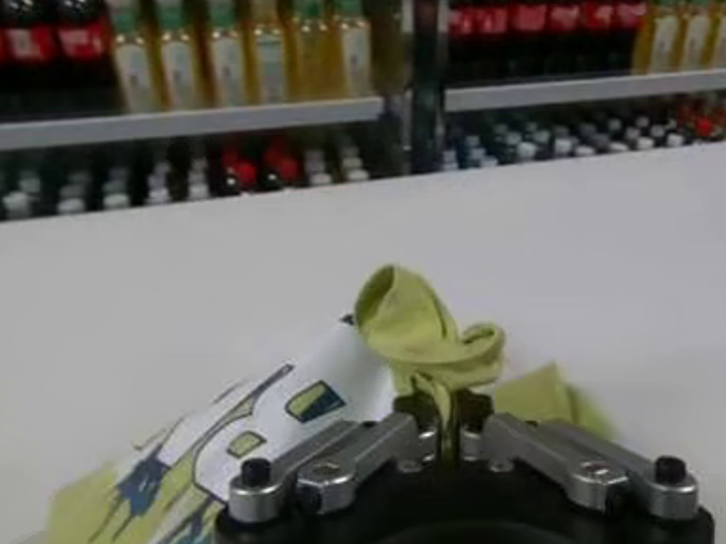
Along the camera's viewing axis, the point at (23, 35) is 95 centimetres out.
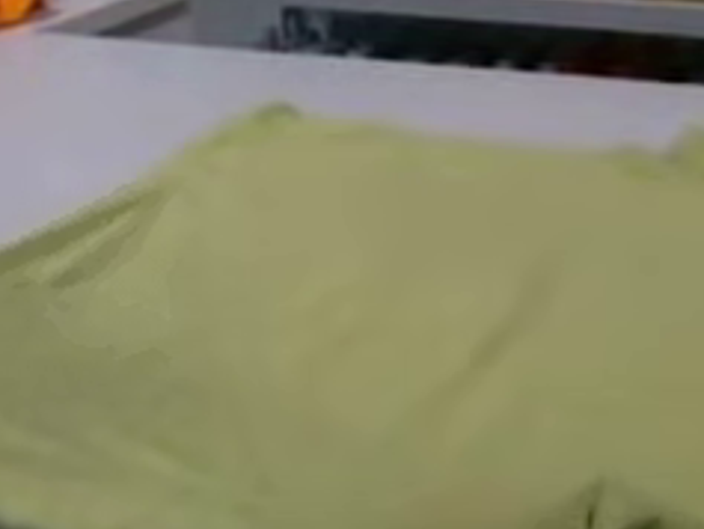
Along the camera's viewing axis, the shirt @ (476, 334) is 47 centimetres out.
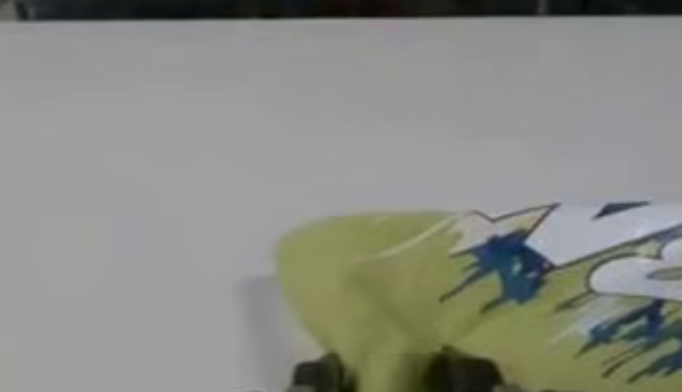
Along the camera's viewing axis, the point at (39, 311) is 28 centimetres out.
